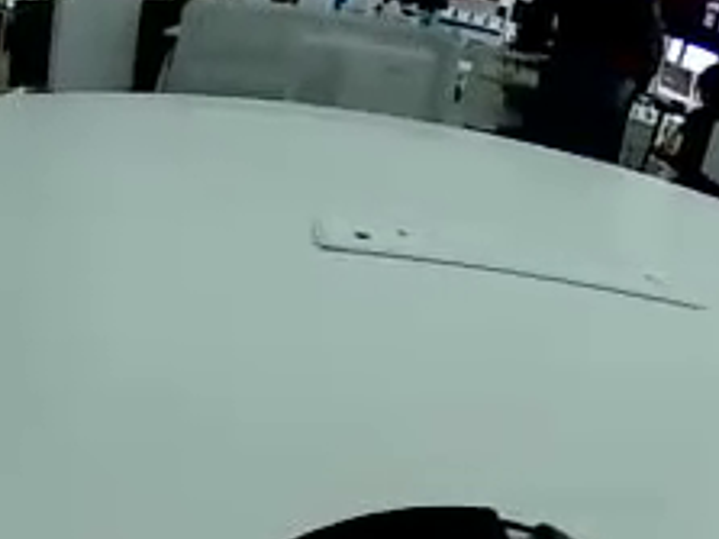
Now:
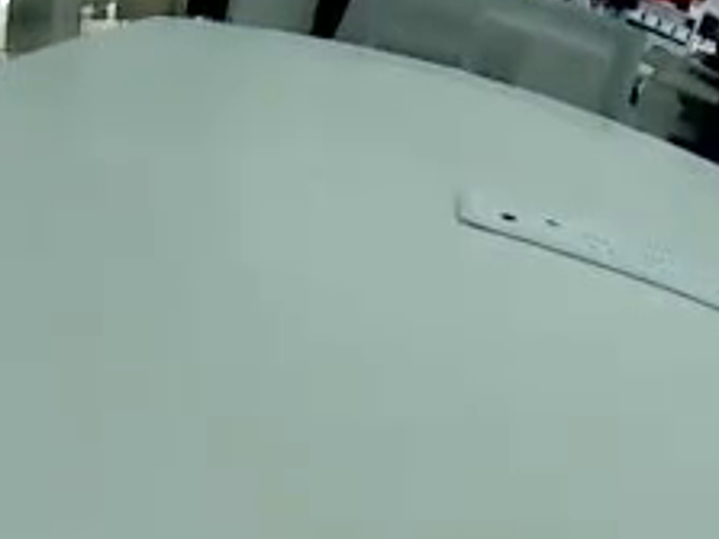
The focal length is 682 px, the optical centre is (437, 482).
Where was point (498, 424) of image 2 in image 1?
[397, 425]
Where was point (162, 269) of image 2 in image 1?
[56, 340]
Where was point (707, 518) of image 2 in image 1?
[605, 471]
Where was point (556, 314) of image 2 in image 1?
[426, 317]
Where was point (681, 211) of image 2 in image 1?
[523, 198]
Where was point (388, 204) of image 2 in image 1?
[249, 243]
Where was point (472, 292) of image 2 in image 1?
[345, 310]
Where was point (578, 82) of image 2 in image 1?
[402, 91]
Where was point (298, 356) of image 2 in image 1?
[202, 398]
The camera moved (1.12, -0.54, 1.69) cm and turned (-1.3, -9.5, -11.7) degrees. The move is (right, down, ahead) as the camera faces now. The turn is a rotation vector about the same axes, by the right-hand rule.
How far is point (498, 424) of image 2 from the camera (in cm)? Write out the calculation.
Match in image 1: (397, 425)
Lens distortion: small
Corrected for the turn = (397, 425) rotated by (1.3, 9.5, 11.7) degrees = (524, 414)
Shift in x = 524 - 498 = 26 px
Pixels from centre = 524 - 437 = 87 px
Depth = (focal length × move right - pixels from centre × move ahead) / shift = (682 × 1.12 - 87 × 1.69) / 26 = (763.84 - 147.03) / 26 = 616.81 / 26 = 23.7 cm
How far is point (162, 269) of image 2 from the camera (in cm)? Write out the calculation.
Match in image 1: (56, 340)
Lens distortion: too large to triangulate
Estimated depth ≈ 25.3 cm
